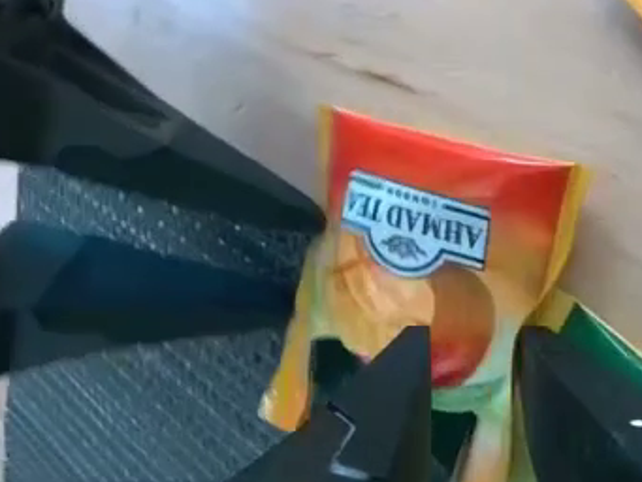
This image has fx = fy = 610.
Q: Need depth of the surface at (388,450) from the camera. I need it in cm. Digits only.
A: 6.3
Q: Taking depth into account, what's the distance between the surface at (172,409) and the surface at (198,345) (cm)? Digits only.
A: 2.9
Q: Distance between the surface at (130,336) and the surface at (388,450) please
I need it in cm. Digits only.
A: 9.5
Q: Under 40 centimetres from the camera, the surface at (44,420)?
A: yes
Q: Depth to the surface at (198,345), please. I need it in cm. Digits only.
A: 18.2
